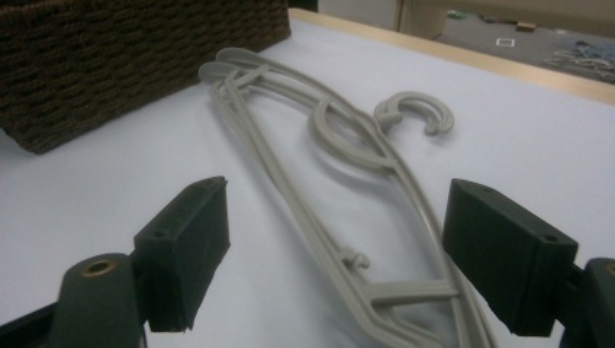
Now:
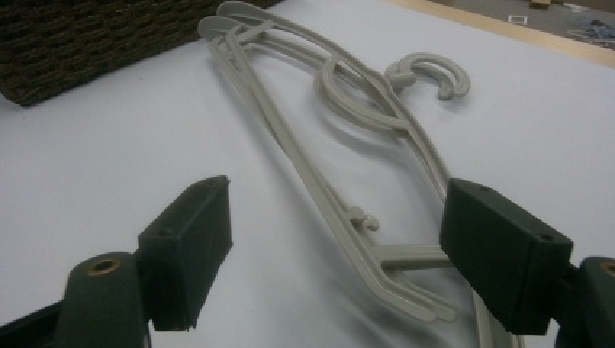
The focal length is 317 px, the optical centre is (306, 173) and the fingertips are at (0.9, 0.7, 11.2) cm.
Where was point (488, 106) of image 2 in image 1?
[472, 140]
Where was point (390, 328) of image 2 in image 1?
out of view
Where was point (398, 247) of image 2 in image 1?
[388, 285]
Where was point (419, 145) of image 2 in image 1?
[406, 183]
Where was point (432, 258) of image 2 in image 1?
[423, 295]
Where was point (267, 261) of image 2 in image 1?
[266, 299]
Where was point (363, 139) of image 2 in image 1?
[354, 176]
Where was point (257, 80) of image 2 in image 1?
[253, 121]
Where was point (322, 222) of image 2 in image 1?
[315, 260]
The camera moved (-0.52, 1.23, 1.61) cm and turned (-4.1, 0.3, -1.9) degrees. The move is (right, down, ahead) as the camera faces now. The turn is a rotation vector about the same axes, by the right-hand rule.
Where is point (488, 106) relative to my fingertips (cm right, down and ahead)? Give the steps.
Same point in image 1: (472, 140)
Lens distortion: small
Corrected for the turn = (472, 140) rotated by (4.1, -0.3, 1.9) degrees = (473, 123)
Disparity in y = 123 - 106 = 17 px
Pixels from centre = 123 - 173 = -50 px
Depth = (focal length * move down - pixels from centre * move ahead) / disparity = (317 * 1.23 - (-50) * 1.61) / 17 = (389.91 - (-80.5)) / 17 = 470.41 / 17 = 27.7 cm
Right of the camera: about 16.1 cm
Down from the camera: about -5.9 cm
From the fingertips = (right, down, depth) - fingertips = (16.1, -5.9, 27.7) - (0.9, 0.7, 11.2) = (15.2, -6.6, 16.5) cm
Would the fingertips close on that exact spot? no
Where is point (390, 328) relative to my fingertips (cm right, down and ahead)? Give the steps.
Same point in image 1: out of view, so can't triangulate
Depth: about 16.1 cm
Right of the camera = (x - centre x) * depth / focal length = (390 - 306) * 16.1 / 317 = 4.3 cm
Down from the camera = (y - centre y) * depth / focal length = (328 - 173) * 16.1 / 317 = 7.9 cm
From the fingertips = (right, down, depth) - fingertips = (4.3, 7.9, 16.1) - (0.9, 0.7, 11.2) = (3.4, 7.2, 4.9) cm
Would the fingertips close on that exact spot? no
